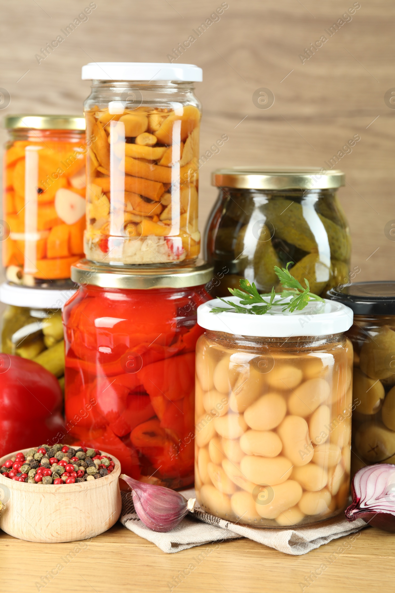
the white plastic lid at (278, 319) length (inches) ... 3
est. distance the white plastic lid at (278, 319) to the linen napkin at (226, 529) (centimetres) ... 12
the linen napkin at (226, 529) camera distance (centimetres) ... 54
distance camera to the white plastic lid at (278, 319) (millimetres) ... 520
